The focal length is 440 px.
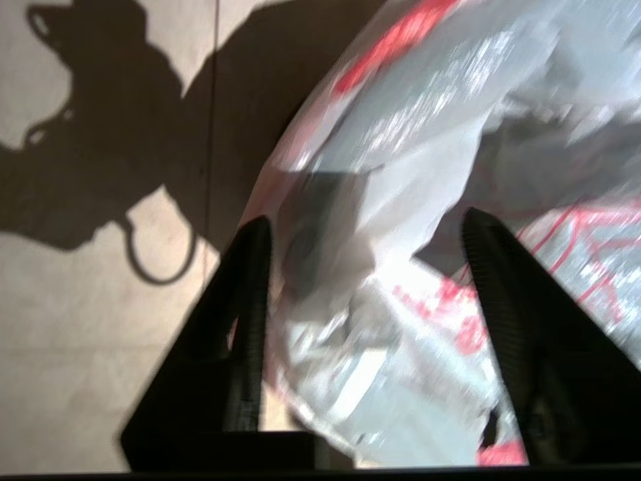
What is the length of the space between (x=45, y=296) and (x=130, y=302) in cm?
7.8

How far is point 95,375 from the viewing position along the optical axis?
465 millimetres

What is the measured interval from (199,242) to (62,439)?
0.899 ft

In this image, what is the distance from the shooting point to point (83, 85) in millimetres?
376

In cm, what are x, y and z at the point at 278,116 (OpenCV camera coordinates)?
(-4.1, -12.0, 42.2)

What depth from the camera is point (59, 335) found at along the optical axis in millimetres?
443

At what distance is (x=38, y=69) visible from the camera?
365 millimetres

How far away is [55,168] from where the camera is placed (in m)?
0.393

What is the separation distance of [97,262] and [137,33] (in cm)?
21.6

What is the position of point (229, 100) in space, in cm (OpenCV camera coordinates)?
(-8.5, -13.1, 40.7)

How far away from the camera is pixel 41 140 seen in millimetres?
383

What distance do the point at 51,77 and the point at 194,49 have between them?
4.78 inches

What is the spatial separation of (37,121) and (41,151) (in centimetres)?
2.6

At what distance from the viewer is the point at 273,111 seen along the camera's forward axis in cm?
42.0

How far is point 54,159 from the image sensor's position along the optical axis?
0.390m

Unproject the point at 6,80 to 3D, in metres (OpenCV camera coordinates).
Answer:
(-0.260, -0.133, 0.362)

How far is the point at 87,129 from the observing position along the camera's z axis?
0.388 m

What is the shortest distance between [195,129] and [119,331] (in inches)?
8.85
